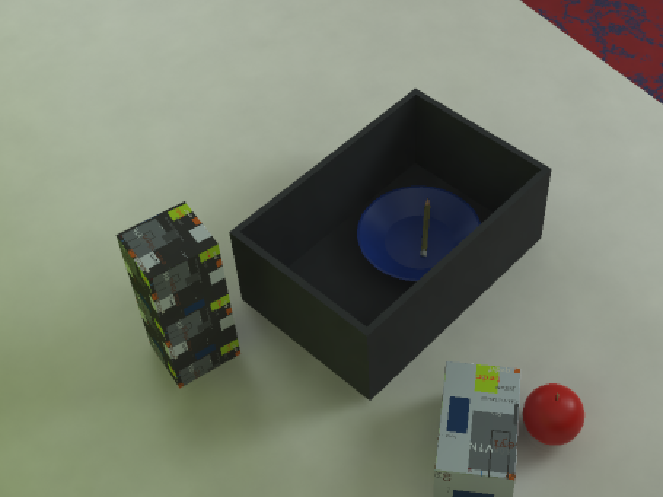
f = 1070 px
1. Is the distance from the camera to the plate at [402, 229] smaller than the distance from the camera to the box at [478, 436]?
nope
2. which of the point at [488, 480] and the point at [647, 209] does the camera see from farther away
point at [647, 209]
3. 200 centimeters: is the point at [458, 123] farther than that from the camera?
nope
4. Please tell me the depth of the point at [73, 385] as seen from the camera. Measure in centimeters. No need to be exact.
117
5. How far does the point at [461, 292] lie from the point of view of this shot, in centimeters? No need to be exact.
117
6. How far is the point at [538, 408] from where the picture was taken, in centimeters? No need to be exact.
106
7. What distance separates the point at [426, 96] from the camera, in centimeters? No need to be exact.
126
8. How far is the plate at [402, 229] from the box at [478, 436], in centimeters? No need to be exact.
32
